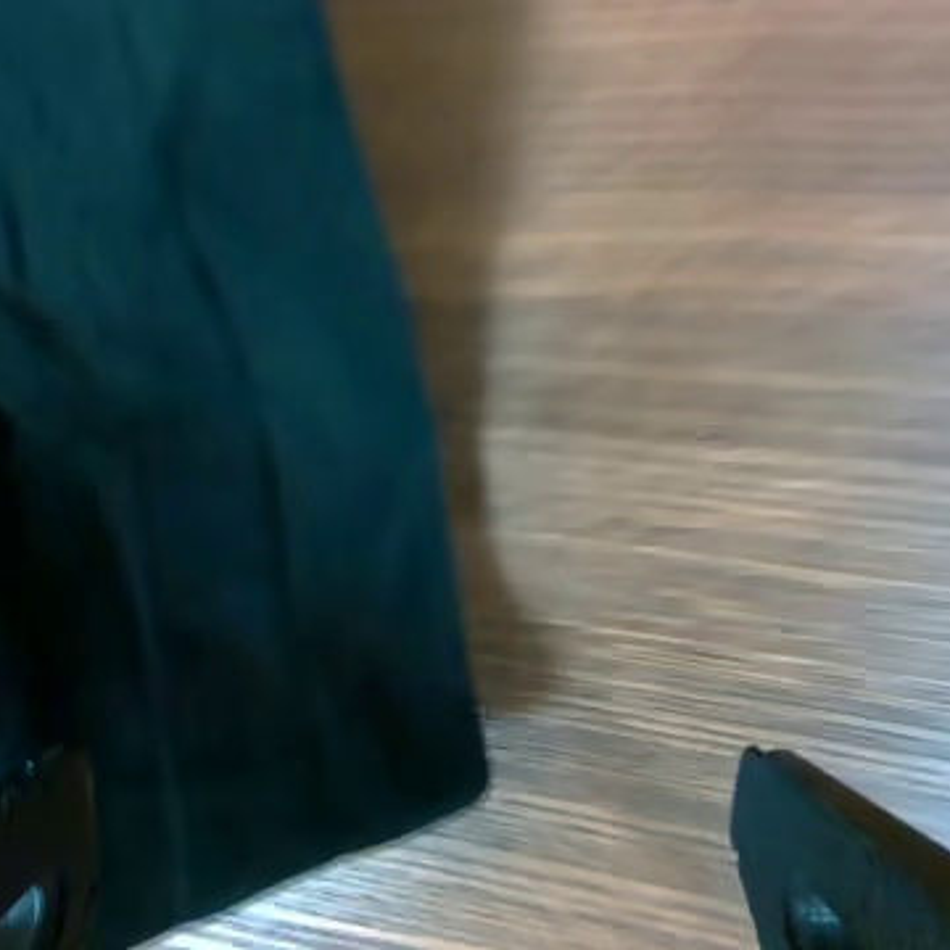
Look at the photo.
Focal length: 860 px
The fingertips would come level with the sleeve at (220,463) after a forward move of 6 cm.
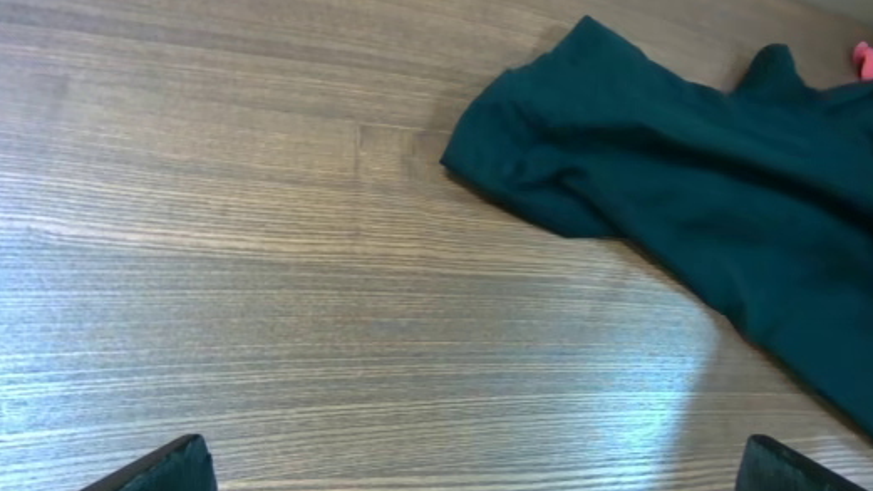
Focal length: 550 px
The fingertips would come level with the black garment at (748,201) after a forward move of 37 cm.
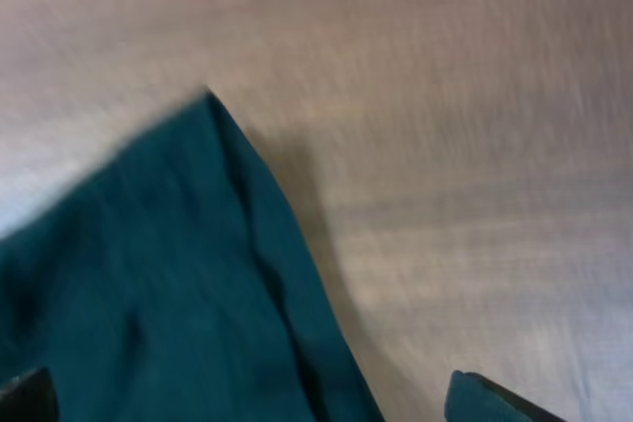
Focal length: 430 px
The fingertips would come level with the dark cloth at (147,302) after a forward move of 11 cm.
